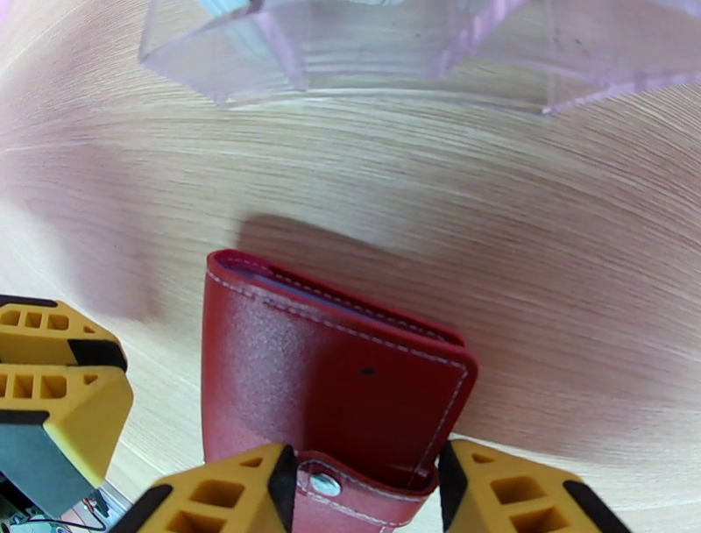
**Question:** Within 10 millimeters, is the end effector aimed at the small dark red leather-like wallet at (312, 367)?
**Answer:** nope

**Question:** What forward distance along the tool axis separates the fingertips from the small dark red leather-like wallet at (312, 367), in millimetres?
**Answer:** 9

